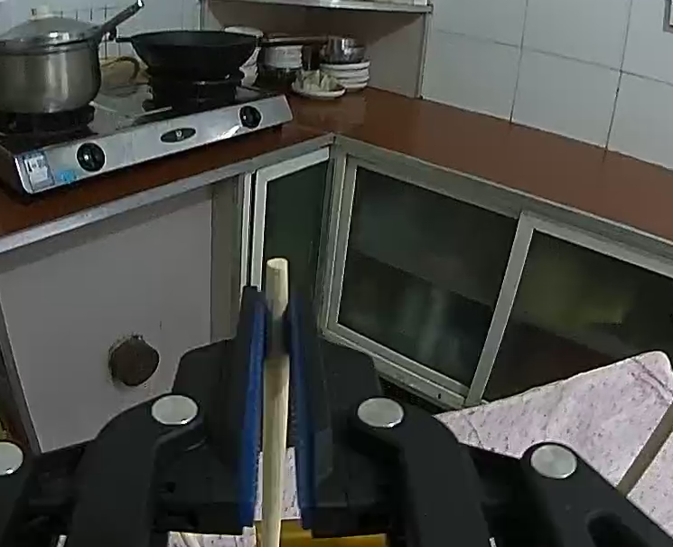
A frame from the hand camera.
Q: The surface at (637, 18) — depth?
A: 1.33m.
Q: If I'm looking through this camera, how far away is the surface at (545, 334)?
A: 1.30m.
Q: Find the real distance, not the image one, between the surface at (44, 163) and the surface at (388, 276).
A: 0.96m.
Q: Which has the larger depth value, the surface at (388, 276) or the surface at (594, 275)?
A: The surface at (388, 276).
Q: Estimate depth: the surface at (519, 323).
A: 1.31m.
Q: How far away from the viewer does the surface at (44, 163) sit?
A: 0.85m.
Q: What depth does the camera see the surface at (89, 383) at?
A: 1.13m.
